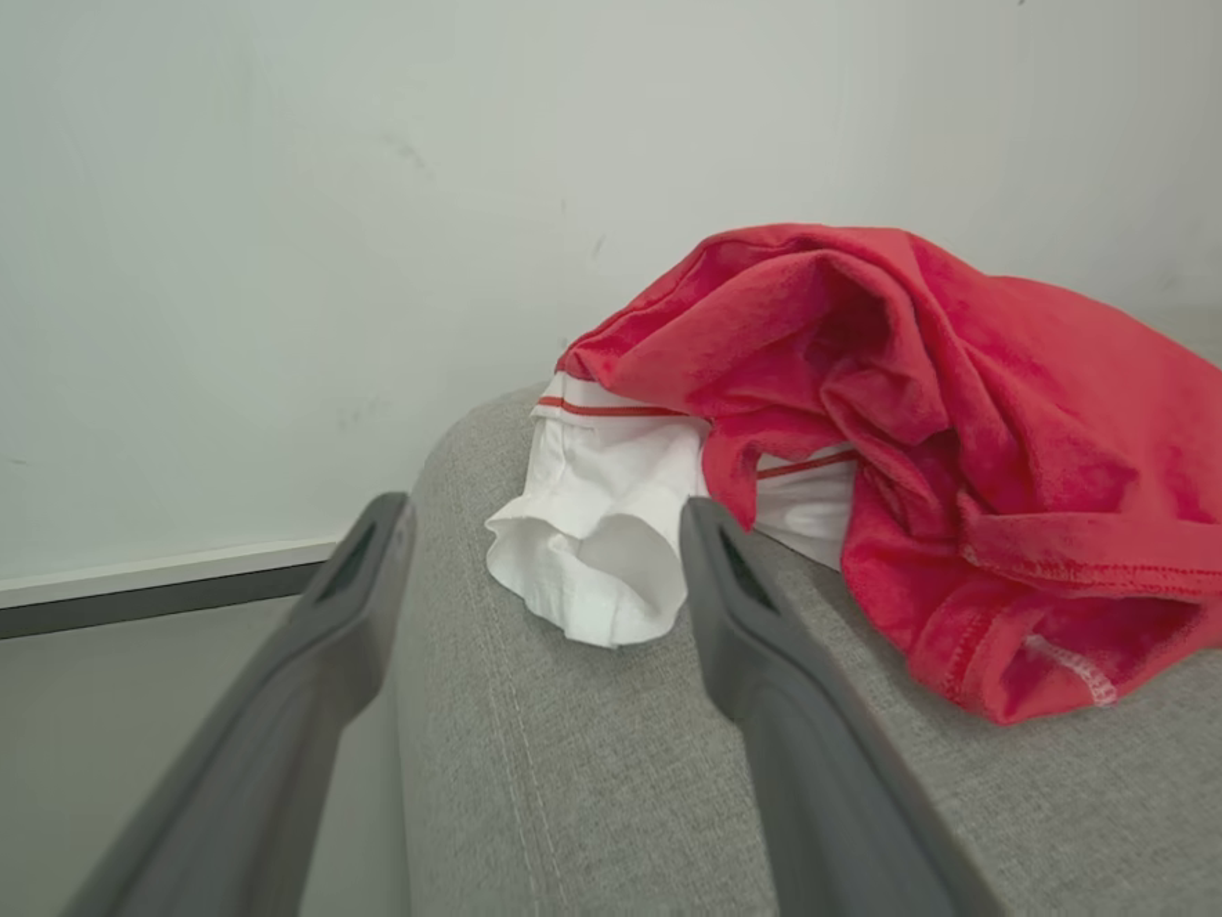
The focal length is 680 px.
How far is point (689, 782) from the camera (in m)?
0.181
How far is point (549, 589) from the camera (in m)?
0.221
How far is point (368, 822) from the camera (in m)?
0.508
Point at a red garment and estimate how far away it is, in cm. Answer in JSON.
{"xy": [1063, 541], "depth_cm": 15.7}
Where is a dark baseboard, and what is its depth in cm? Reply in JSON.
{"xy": [43, 617], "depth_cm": 64.1}
